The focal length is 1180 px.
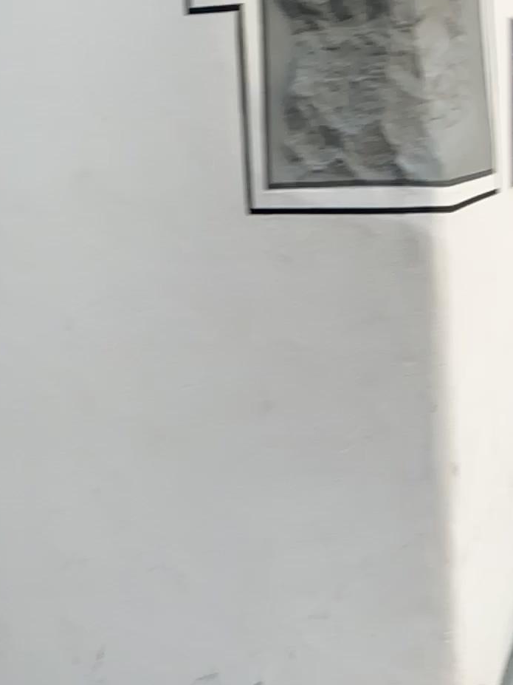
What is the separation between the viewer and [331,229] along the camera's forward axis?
1.64 m

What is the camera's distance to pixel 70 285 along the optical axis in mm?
1858

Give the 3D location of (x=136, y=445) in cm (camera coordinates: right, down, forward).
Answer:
(-19, 16, 185)

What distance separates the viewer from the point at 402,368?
164cm

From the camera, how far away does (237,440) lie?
1.77m

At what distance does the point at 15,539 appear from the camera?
200 centimetres

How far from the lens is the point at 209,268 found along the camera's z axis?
1741 mm

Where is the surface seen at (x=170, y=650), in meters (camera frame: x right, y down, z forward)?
(-0.14, 0.49, 1.88)

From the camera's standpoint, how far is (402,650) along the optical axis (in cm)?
169

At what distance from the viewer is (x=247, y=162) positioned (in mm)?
1679

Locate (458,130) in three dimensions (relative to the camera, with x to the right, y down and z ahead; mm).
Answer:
(297, -312, 1735)

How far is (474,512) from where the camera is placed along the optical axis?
5.76ft
